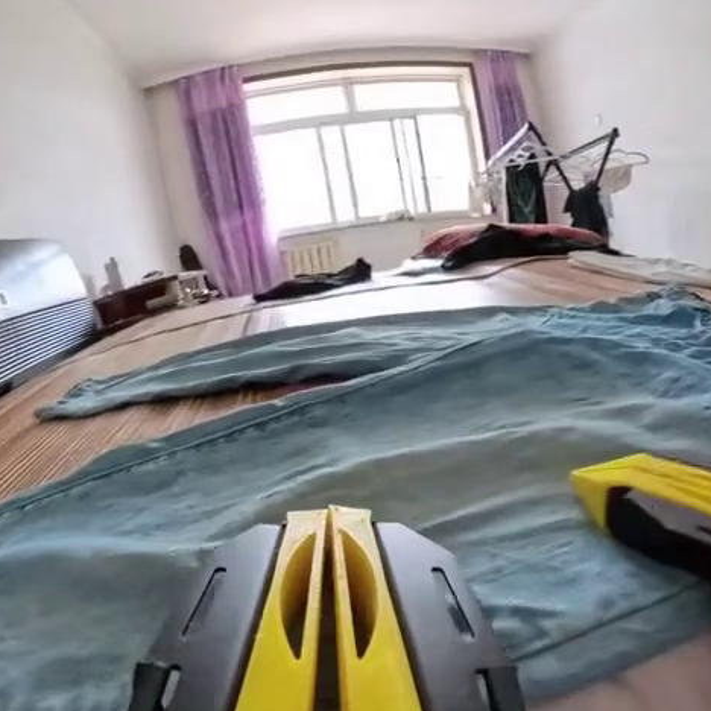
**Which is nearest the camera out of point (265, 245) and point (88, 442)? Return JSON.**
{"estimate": "point (88, 442)"}

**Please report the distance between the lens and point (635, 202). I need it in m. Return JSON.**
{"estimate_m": 3.47}

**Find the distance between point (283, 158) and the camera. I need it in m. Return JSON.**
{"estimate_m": 4.89}

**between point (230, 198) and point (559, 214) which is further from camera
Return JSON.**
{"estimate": "point (230, 198)"}

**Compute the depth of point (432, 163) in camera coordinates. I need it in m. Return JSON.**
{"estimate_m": 5.01}

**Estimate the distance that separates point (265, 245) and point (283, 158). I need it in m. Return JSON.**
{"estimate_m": 1.06}

